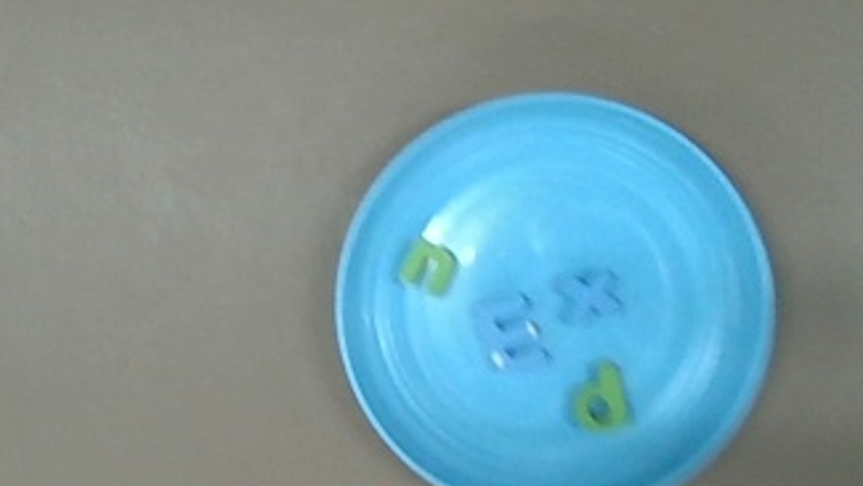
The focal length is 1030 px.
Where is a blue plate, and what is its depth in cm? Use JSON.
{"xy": [558, 285], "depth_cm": 49.4}
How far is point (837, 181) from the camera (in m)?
0.481
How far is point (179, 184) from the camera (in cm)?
53.1
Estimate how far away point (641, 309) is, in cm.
49.2
